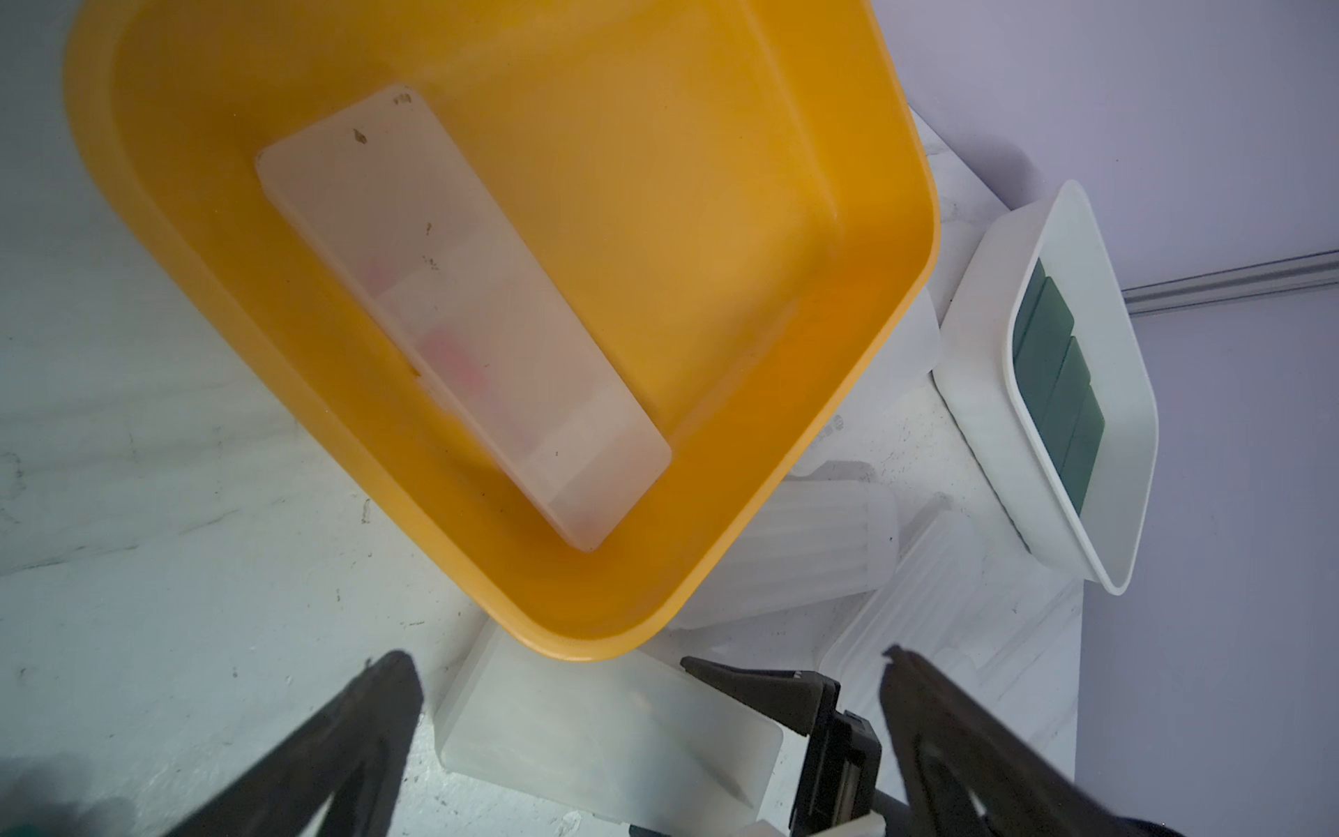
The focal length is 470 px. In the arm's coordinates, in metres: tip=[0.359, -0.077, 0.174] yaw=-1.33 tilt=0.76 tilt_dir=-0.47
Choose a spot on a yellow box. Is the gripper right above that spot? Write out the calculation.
Yellow box: pixel (690, 144)
Going straight down, the gripper lands at: (523, 575)
Gap right in the image: about 0.114 m
Gap up in the image: about 0.224 m
Image right, in the arm's axes = (cos(yaw), sin(yaw)) = (cos(-1.33), sin(-1.33)) = (0.238, -0.971)
Image up, in the arm's axes = (-sin(yaw), cos(yaw)) = (0.971, 0.238)
Move = gap right * image right + gap up * image up = 0.114 * (0.238, -0.971) + 0.224 * (0.971, 0.238) = (0.245, -0.057) m
New position = tip + move = (0.359, -0.077) + (0.245, -0.057) = (0.604, -0.134) m
Length of the move = sqrt(0.245^2 + (-0.057)^2) = 0.252 m
Lined up (within 0.02 m)? 0.252 >= 0.02, so no
